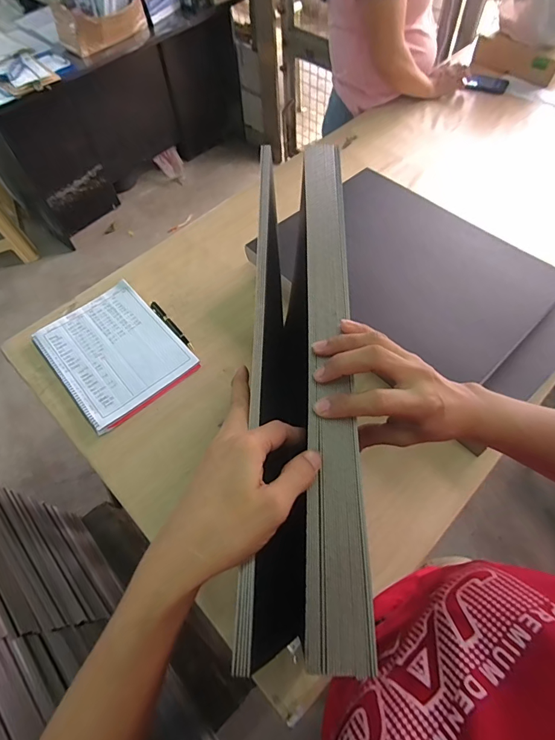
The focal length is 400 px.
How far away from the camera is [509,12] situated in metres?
1.35

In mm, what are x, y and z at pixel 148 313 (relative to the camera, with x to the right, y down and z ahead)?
(-279, -122, 859)

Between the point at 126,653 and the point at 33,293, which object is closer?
the point at 126,653

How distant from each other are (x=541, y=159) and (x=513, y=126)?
0.14 m

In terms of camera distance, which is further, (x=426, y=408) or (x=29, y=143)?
(x=29, y=143)

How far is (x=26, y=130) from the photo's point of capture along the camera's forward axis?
2.16m

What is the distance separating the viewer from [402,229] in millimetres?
830

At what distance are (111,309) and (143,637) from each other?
2.518ft

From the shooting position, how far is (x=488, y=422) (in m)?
0.33

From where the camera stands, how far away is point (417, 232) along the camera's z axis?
836 mm

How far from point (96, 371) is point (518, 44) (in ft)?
5.56

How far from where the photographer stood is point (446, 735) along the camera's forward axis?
20.8cm

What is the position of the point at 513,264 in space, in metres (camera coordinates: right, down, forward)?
(0.479, -0.215, 0.808)

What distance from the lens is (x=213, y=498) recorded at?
22.9 centimetres

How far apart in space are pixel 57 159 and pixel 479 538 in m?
2.95

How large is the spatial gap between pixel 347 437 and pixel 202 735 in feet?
3.89

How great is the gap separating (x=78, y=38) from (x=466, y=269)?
2214 mm

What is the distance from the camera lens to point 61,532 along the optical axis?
1.20m

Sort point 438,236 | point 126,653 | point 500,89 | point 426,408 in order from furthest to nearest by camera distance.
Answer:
point 500,89 > point 438,236 > point 426,408 > point 126,653

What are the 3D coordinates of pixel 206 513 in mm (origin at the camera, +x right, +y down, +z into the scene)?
(-40, 81, 224)

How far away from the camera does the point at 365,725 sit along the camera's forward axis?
23.3 centimetres

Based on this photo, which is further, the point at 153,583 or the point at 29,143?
the point at 29,143

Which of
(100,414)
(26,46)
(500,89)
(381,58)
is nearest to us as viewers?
(100,414)
